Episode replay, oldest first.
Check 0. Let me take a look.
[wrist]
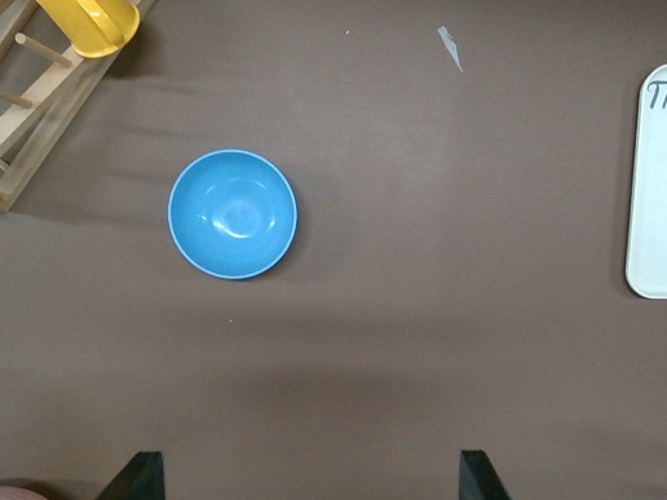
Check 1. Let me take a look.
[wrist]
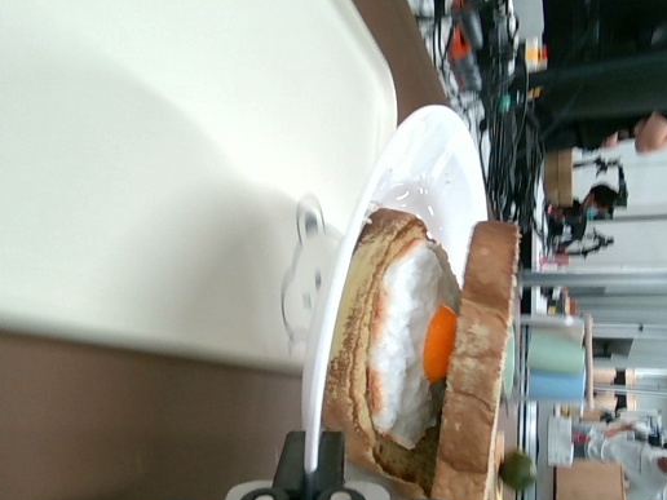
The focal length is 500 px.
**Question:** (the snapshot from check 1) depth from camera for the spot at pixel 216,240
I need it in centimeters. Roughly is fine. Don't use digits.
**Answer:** twenty-five centimetres

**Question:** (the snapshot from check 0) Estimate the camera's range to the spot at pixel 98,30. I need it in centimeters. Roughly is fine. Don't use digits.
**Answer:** forty-eight centimetres

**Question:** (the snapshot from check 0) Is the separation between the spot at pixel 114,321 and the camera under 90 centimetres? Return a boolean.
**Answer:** true

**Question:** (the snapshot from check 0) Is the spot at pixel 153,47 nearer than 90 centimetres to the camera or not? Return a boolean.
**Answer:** true

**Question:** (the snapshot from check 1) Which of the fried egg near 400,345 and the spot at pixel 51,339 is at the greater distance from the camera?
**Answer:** the fried egg near 400,345

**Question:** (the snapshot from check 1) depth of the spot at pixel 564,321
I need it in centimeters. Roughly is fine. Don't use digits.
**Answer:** one hundred six centimetres

